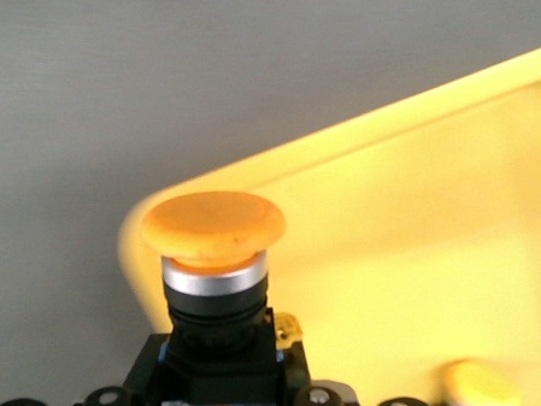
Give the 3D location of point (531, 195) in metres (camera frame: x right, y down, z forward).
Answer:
(0.149, -0.004, 0.272)

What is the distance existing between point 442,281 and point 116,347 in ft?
0.698

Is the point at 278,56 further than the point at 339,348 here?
No

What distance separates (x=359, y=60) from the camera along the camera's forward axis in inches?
9.64

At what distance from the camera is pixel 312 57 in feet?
0.800

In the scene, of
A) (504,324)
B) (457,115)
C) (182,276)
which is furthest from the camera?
(504,324)

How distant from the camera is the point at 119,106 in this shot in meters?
0.249

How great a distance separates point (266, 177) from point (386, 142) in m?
0.071

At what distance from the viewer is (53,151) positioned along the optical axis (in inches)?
10.11

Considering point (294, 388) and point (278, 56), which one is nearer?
point (294, 388)

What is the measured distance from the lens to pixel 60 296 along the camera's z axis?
289 millimetres

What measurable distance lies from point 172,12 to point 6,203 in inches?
5.81

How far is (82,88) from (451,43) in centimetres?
19.5

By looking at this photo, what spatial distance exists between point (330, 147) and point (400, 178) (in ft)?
0.181

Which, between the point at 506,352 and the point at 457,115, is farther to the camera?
the point at 506,352

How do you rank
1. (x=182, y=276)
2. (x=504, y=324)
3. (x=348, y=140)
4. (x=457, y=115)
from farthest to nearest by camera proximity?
(x=504, y=324)
(x=457, y=115)
(x=348, y=140)
(x=182, y=276)

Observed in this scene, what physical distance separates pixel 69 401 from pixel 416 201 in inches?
10.55

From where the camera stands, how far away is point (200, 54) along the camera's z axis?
24.2 centimetres

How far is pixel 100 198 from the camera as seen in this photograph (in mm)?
267

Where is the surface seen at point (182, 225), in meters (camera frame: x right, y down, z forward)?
(-0.023, 0.006, 0.122)

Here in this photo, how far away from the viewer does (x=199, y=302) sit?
12.3 cm

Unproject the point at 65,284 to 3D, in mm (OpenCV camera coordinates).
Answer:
(-129, 51, 286)

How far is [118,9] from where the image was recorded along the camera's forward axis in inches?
9.17
